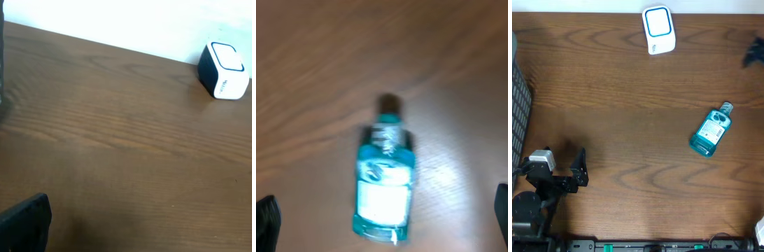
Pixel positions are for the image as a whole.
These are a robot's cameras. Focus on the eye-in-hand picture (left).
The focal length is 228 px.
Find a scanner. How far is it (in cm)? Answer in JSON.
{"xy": [223, 70], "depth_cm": 47.2}
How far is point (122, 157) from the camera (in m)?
0.303
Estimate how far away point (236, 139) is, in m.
0.413
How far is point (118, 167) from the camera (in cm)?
28.9
